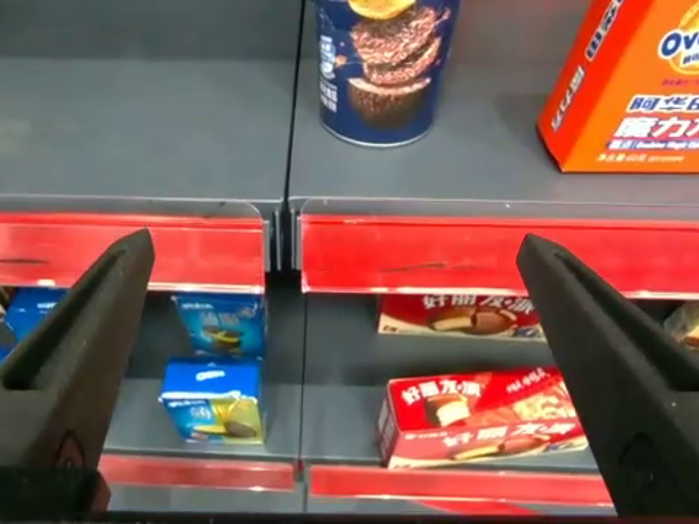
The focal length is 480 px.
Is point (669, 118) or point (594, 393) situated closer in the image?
point (594, 393)

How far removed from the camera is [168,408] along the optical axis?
0.47 meters

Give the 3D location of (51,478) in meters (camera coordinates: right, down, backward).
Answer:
(-0.039, 0.028, -0.058)

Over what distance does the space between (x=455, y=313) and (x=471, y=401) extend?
145mm

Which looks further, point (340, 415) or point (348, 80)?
point (340, 415)

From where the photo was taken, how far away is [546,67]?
0.33m

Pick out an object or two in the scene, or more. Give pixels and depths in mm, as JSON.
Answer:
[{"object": "blue can", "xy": [388, 66], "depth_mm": 237}, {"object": "orange box", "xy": [657, 88], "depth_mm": 219}]

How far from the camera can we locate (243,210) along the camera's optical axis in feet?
0.78

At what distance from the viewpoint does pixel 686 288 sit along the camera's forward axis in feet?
0.85

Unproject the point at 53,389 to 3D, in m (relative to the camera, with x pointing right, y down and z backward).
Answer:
(-0.047, 0.020, -0.070)

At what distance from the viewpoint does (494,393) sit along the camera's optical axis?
1.637 ft

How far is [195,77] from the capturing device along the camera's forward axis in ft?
1.01

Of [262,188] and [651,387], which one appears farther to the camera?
[262,188]

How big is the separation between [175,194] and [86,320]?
0.17m

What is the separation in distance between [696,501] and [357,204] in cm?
18.7

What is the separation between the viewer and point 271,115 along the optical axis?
0.29 meters

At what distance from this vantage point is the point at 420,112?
0.26 metres

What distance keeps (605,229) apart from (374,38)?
0.476 feet
